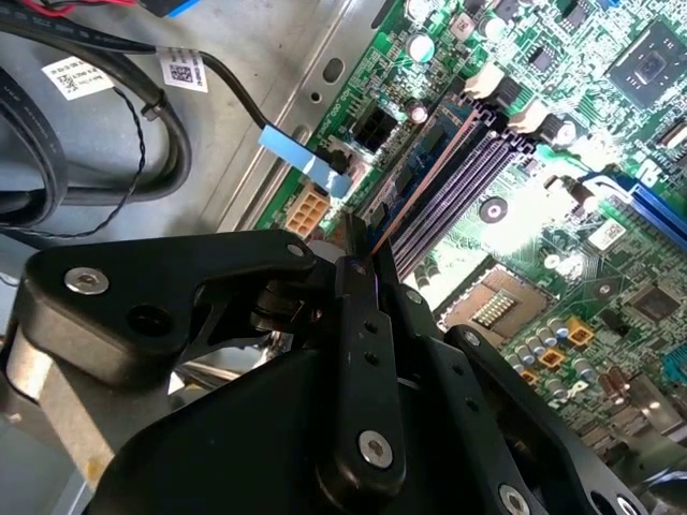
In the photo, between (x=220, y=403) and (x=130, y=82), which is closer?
(x=220, y=403)

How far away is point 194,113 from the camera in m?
0.170

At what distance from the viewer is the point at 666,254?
194mm

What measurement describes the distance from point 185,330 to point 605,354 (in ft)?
0.768

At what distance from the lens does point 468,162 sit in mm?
161

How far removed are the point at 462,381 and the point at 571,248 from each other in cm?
13.4

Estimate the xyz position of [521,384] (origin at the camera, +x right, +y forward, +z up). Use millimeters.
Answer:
(44, 103, -31)

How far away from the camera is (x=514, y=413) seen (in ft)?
0.308

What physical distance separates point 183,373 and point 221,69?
15.5 cm

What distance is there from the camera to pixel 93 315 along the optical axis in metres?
0.064

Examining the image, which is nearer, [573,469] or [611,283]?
[573,469]

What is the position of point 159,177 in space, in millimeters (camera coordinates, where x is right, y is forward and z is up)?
(-78, 180, 34)

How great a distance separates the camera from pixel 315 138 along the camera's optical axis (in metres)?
0.163

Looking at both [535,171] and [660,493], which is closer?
[535,171]

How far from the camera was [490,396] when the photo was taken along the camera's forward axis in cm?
9.9

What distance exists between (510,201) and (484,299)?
0.050 m

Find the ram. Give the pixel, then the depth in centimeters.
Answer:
[425, 176], 13.6 centimeters

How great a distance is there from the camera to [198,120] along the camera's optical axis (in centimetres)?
17.1
